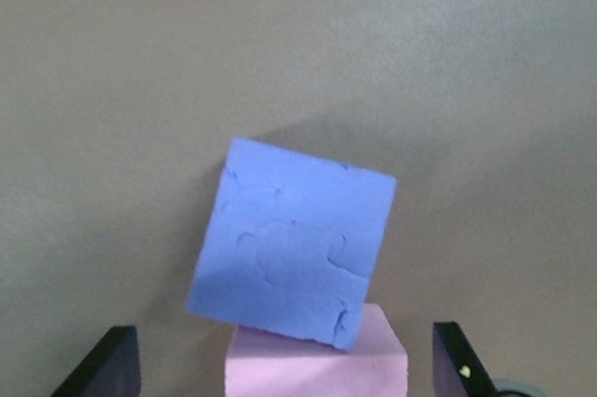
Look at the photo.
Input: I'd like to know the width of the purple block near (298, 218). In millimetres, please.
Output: 60
